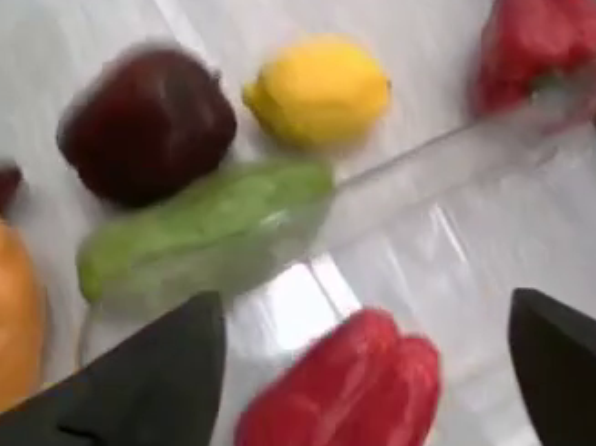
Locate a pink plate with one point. pink plate not found
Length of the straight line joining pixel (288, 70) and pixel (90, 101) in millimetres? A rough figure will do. 92
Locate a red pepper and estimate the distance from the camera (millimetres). (343, 415), 220 millimeters
